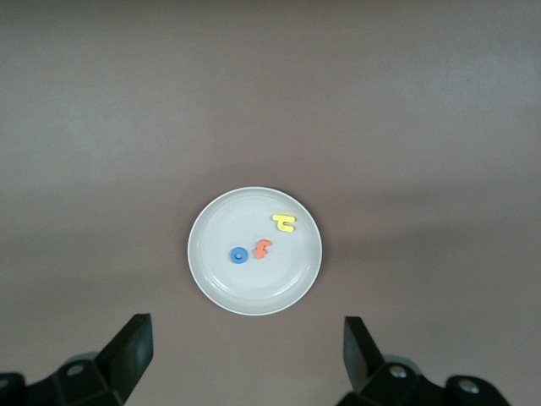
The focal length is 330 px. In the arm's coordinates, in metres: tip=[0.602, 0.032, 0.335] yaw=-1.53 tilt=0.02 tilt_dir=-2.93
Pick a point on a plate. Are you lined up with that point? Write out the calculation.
Plate: at (254, 243)
Spot straight below the gripper: (262, 213)
Offset right in the image ≈ -0.012 m
Offset up in the image ≈ -0.046 m
Image right, in the arm's axes = (cos(yaw), sin(yaw)) = (cos(-1.53), sin(-1.53)) = (0.041, -0.999)
Image up, in the arm's axes = (-sin(yaw), cos(yaw)) = (0.999, 0.041)
Move = offset right × image right + offset up × image up = -0.012 × (0.041, -0.999) + (-0.046) × (0.999, 0.041) = (-0.046, 0.010) m
Goal = tip + move = (0.602, 0.032) + (-0.046, 0.010) = (0.556, 0.042) m
Length of the move = √((-0.046)² + 0.010²) = 0.047 m
Lined up (within 0.02 m)? 0.047 ≥ 0.02, so no
